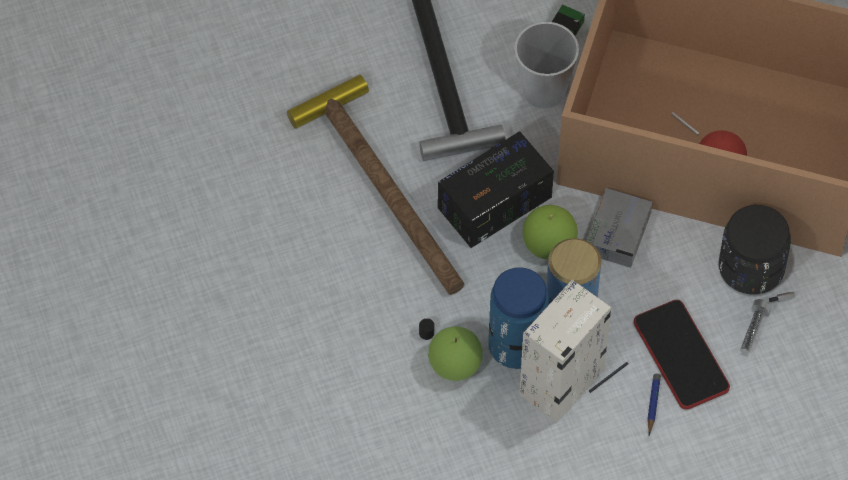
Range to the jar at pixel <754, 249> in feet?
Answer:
13.0 feet
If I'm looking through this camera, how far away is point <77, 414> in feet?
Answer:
13.0 feet
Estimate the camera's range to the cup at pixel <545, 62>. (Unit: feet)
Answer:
13.7 feet
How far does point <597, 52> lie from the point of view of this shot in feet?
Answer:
13.5 feet
